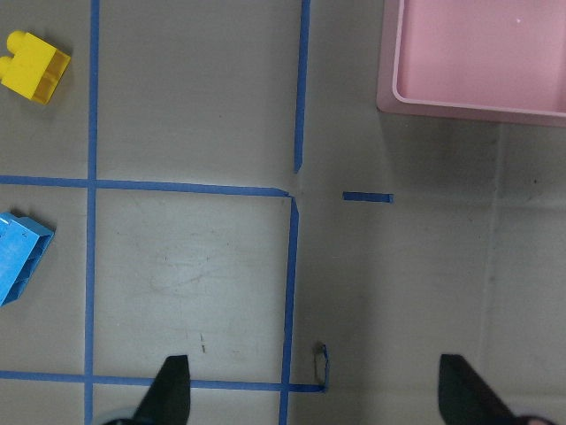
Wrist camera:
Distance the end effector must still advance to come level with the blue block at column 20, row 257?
11.3 inches
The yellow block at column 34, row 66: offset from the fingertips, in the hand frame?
Left: 11.1 inches; up: 7.2 inches; forward: 11.7 inches
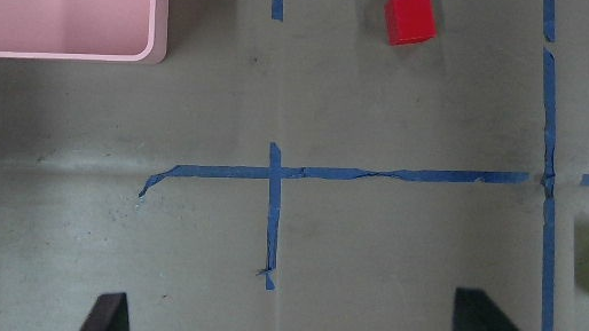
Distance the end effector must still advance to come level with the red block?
11.4 inches
